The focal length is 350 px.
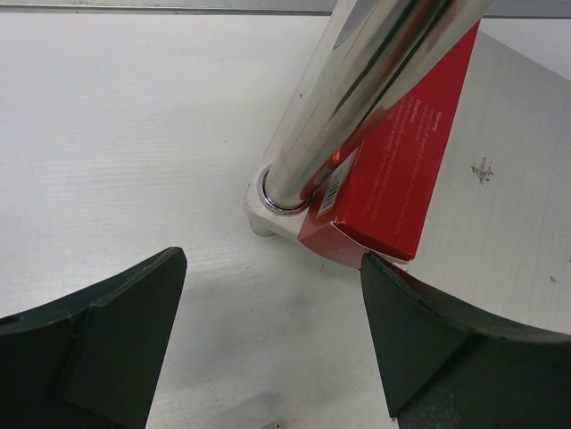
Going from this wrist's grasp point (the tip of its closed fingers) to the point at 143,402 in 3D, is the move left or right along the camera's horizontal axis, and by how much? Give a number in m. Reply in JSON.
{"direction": "left", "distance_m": 0.039}

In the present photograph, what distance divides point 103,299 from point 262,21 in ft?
0.916

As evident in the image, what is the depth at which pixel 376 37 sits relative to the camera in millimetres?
73

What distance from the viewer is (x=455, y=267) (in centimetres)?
20.2

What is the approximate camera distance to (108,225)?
0.229 meters

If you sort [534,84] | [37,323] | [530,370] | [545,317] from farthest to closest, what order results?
[534,84], [545,317], [37,323], [530,370]

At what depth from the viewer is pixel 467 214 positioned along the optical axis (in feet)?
0.699

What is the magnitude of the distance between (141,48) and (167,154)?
8.9cm

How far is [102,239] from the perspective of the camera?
0.226m

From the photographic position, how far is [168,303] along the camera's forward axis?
131 mm

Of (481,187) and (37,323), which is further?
(481,187)

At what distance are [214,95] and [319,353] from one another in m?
0.204

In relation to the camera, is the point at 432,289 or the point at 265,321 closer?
the point at 432,289

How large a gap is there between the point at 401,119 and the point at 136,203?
175 mm

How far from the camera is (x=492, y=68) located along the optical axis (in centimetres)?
24.8

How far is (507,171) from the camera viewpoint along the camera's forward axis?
0.747 feet

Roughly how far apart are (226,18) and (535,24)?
1.079ft

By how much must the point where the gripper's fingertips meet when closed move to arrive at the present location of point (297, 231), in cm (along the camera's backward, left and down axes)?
(-3.9, -1.2, -1.0)

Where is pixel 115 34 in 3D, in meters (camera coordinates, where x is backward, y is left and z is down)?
(-0.264, 0.128, -0.140)

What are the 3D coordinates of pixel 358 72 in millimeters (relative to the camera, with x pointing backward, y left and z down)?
(-84, -18, -35)

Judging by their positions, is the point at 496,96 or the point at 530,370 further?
the point at 496,96

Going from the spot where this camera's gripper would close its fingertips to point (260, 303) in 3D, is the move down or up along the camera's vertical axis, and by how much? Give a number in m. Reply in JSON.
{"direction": "down", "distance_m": 0.040}

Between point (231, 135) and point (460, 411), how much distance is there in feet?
0.757

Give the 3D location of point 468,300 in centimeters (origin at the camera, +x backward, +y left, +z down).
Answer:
(-19.9, -10.6, 4.7)

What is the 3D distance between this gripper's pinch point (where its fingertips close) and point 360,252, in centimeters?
4.1

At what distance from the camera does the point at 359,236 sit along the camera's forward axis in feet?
0.476

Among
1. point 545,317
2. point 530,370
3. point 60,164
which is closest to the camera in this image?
point 530,370
